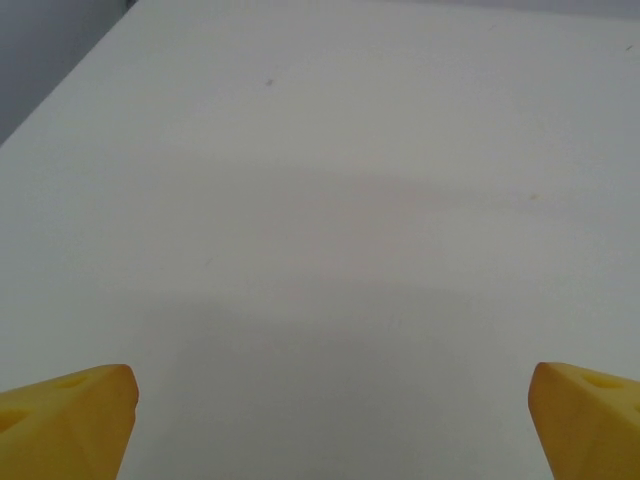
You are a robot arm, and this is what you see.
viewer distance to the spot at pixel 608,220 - 21.7 cm.
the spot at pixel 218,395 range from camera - 16.0 cm.
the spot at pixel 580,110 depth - 27.6 cm.
